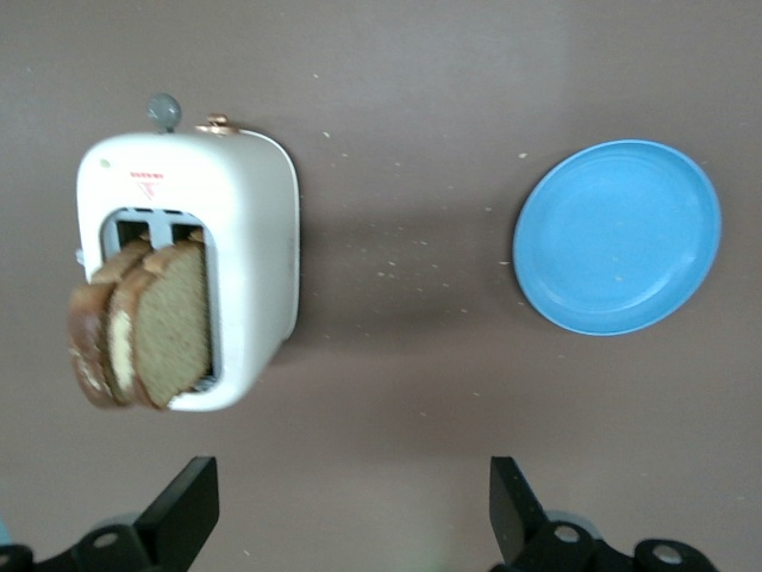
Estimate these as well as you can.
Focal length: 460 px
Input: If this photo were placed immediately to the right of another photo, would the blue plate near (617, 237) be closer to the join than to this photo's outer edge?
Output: No.
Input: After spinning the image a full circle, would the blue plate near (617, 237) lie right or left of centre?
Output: Right.
